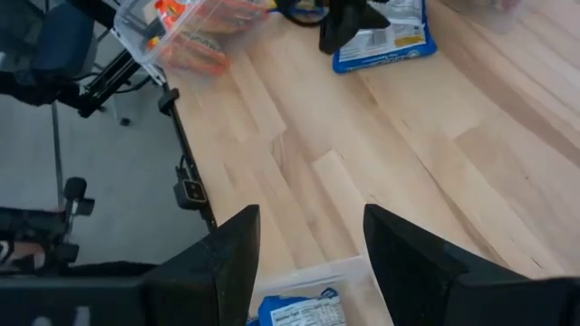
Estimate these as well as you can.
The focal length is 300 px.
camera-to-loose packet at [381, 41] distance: 43.5 cm.
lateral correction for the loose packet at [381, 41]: Right.
